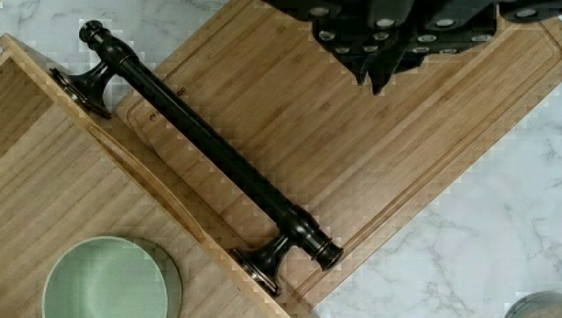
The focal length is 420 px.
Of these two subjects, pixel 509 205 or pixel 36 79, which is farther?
pixel 509 205

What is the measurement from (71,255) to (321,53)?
0.31m

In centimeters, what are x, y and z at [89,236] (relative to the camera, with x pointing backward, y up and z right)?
(-42.1, -7.7, -18.9)

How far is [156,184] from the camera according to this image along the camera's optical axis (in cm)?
35.4

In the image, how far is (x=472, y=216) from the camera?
41.9 centimetres

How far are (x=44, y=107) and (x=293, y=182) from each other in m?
0.27

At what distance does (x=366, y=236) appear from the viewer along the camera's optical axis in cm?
41.7

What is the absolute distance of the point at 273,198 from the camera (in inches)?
14.04

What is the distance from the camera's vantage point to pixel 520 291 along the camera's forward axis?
1.326 feet

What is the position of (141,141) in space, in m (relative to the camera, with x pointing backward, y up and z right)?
(-0.438, 0.018, -0.144)

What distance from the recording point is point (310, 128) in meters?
0.44

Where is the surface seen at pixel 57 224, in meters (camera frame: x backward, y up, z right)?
(-0.428, -0.066, -0.224)

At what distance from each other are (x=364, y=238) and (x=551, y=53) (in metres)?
0.27

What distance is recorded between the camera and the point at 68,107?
0.34 m

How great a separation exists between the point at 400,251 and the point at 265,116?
0.20 metres

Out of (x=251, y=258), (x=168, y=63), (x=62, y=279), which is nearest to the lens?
(x=251, y=258)

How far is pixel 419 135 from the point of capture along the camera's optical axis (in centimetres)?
42.6

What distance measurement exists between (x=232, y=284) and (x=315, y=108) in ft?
0.65

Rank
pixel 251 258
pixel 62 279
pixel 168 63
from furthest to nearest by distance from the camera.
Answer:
pixel 168 63 > pixel 62 279 > pixel 251 258

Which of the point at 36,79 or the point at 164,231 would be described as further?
the point at 164,231

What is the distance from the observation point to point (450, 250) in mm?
418

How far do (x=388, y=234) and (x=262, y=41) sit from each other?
241 mm

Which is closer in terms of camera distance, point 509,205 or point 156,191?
point 156,191
